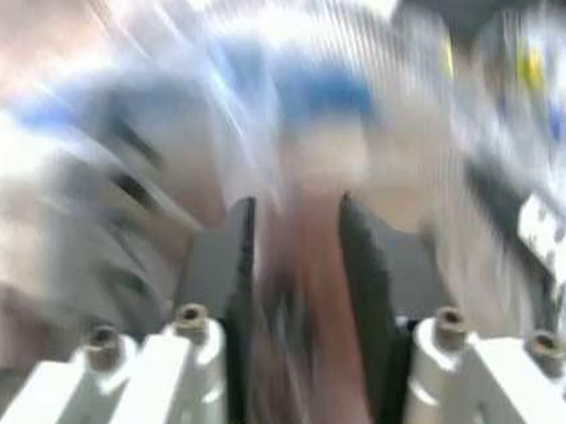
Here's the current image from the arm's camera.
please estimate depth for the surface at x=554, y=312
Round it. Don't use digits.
Eight inches
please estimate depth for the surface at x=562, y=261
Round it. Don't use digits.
Eight inches
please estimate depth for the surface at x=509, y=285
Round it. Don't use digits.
Nine inches
